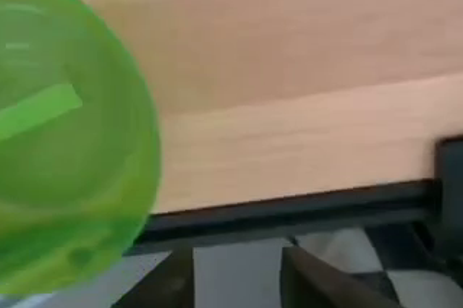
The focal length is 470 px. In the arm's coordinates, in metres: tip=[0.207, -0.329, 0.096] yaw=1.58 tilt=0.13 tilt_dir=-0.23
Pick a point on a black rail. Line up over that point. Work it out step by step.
Black rail: at (307, 206)
Where the gripper would land: (226, 126)
Gap right in the picture ≈ 0.038 m
Gap up in the picture ≈ -0.036 m
Picture right, in the arm's axes = (cos(yaw), sin(yaw)) = (cos(1.58), sin(1.58)) = (-0.009, 1.000)
Picture up, in the arm's axes = (-sin(yaw), cos(yaw)) = (-1.000, -0.009)
Move = gap right * picture right + gap up * picture up = 0.038 * (-0.009, 1.000) + (-0.036) * (-1.000, -0.009) = (0.036, 0.038) m
New position = tip + move = (0.207, -0.329) + (0.036, 0.038) = (0.243, -0.291) m
Distance to move = sqrt(0.036^2 + 0.038^2) = 0.052 m
Lined up to begin with (within 0.02 m)? 0.052 >= 0.02, so no
